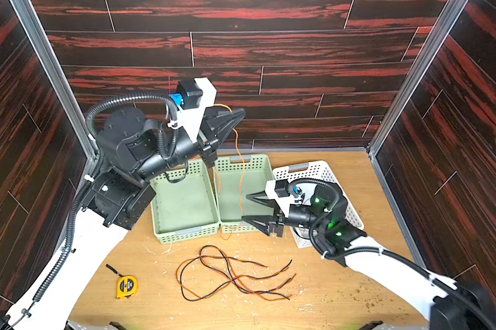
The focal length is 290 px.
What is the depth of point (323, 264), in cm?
91.6
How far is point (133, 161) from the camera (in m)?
0.413
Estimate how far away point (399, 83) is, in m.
1.020
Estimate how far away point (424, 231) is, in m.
0.952
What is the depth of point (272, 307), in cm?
83.7
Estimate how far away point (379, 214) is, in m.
1.039
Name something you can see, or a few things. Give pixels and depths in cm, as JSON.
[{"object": "red and black cable", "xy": [253, 292], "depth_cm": 85.7}, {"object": "orange and black cable", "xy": [197, 278], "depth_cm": 89.4}]
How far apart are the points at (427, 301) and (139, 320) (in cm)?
69.2
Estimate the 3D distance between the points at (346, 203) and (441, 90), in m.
0.582
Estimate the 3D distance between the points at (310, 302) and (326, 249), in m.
0.311
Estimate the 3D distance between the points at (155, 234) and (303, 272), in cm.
46.9
